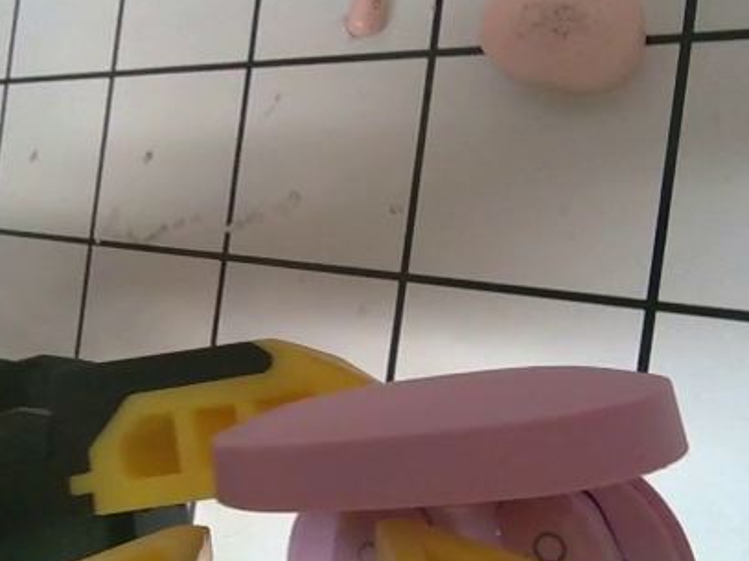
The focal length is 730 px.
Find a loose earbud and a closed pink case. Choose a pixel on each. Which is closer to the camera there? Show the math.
Loose earbud: at (365, 10), depth: about 32.9 cm
Closed pink case: at (564, 30), depth: about 26.5 cm
Compare the depths: 26.5 < 32.9
Answer: closed pink case
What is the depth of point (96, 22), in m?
0.439
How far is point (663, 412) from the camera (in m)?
0.079
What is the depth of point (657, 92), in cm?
27.1
